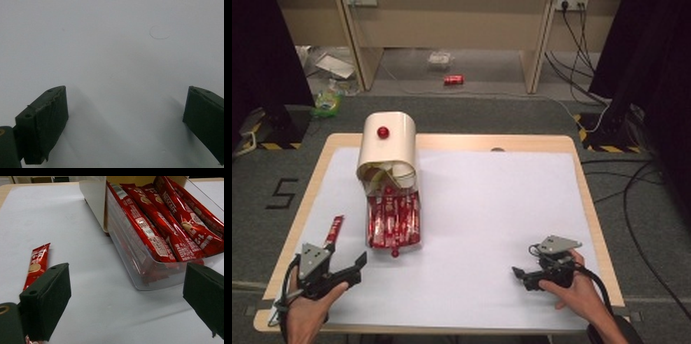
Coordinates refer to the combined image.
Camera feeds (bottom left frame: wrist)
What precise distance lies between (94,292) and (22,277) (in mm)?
87

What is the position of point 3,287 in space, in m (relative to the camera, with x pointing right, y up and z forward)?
(-0.119, -0.030, 0.168)

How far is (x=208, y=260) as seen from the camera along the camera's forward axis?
14.3 cm

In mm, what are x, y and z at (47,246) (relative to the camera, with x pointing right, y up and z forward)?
(-85, 17, 201)

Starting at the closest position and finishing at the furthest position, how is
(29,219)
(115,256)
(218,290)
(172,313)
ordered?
(218,290) < (172,313) < (115,256) < (29,219)

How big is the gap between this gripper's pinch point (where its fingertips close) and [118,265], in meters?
0.09

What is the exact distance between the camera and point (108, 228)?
0.688 feet

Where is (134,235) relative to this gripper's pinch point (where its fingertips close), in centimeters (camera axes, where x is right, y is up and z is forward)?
(0.9, 3.2, 3.6)

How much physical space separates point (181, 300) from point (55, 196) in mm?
319

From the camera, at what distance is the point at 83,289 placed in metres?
0.17

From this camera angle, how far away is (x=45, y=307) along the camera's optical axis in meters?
0.07

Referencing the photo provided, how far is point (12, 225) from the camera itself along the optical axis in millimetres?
250

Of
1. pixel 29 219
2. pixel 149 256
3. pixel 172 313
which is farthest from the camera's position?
pixel 29 219

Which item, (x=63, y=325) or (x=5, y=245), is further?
(x=5, y=245)

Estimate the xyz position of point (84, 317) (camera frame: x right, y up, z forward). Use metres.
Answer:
(-0.027, -0.056, 0.149)

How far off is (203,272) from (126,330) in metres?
0.09

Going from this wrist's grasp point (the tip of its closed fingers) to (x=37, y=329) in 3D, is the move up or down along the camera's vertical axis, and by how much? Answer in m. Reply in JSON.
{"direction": "down", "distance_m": 0.023}

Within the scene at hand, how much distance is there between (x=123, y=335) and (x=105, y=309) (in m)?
0.03

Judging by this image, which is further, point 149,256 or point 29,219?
point 29,219

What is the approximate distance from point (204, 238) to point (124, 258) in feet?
0.30

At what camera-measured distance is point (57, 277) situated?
0.08 metres

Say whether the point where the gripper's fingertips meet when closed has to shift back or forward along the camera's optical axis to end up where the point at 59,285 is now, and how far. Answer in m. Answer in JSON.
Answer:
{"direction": "back", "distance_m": 0.030}

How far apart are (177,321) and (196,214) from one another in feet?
0.43

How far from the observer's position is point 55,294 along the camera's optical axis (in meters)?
0.08

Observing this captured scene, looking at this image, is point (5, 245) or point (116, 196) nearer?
point (116, 196)

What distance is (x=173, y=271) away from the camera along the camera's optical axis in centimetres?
14.1

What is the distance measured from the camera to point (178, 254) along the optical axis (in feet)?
0.50
